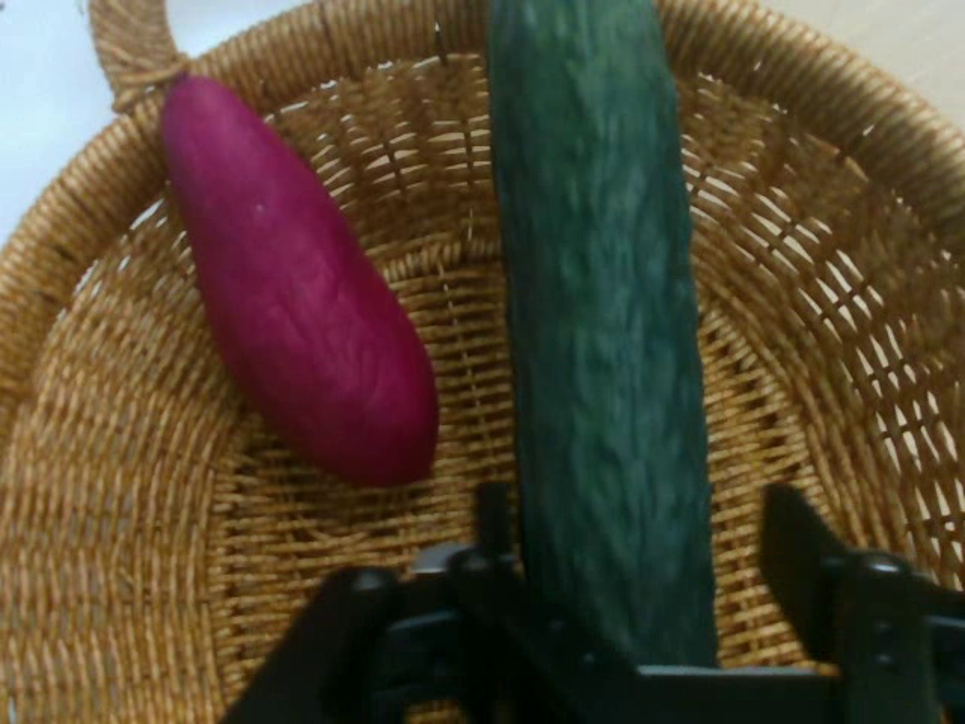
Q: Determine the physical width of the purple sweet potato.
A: about 0.04 metres
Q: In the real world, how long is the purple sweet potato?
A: about 0.11 metres
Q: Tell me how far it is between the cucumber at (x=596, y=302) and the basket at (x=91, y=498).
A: about 0.16 metres
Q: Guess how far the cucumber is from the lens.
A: about 0.17 metres
